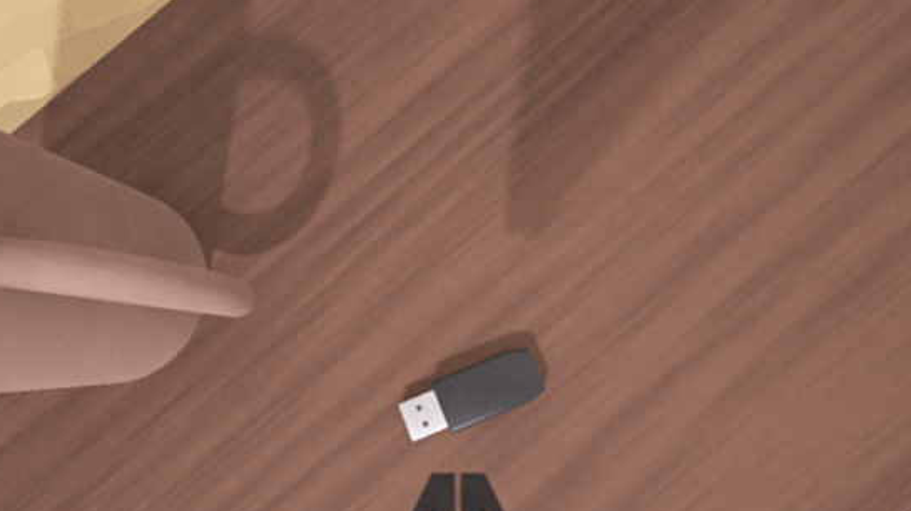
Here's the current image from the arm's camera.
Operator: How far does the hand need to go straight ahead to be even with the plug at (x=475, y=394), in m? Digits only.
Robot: 0.065
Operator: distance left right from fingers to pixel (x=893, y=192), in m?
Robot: right: 0.136
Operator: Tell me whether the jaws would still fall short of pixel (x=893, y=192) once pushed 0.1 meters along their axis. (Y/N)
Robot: N
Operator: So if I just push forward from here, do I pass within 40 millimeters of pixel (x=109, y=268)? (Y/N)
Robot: N
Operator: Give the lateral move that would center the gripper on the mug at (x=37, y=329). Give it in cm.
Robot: left: 9.4
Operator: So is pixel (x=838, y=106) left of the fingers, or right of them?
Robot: right
